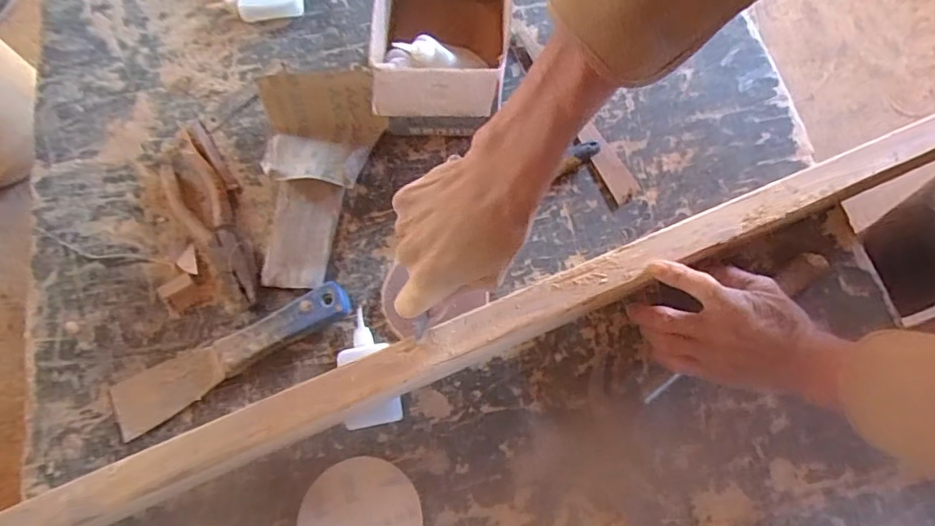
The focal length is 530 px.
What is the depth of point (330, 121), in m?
0.464
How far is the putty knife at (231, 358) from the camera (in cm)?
45.2
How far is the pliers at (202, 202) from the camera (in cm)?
49.7
